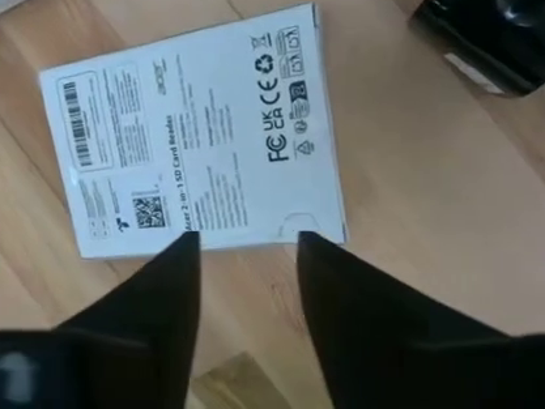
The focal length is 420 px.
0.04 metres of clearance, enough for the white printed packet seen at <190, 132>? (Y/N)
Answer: N.
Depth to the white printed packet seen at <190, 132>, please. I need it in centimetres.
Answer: 16.0 centimetres.
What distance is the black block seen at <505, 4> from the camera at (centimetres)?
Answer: 10.9 centimetres.
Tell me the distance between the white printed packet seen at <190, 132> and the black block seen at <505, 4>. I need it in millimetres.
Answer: 103 millimetres.
